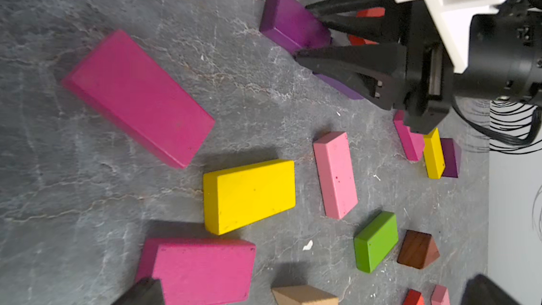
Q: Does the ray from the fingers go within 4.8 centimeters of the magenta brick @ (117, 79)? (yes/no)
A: no
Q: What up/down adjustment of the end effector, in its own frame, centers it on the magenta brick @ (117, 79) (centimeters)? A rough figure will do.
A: 4 centimeters up
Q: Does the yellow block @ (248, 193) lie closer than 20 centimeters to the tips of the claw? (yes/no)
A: yes
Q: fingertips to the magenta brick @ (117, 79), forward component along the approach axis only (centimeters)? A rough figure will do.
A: 6 centimeters
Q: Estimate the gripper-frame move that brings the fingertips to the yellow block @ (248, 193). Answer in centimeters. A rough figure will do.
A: 4 centimeters left, then 4 centimeters down, then 8 centimeters forward
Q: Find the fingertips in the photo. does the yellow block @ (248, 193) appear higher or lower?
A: higher
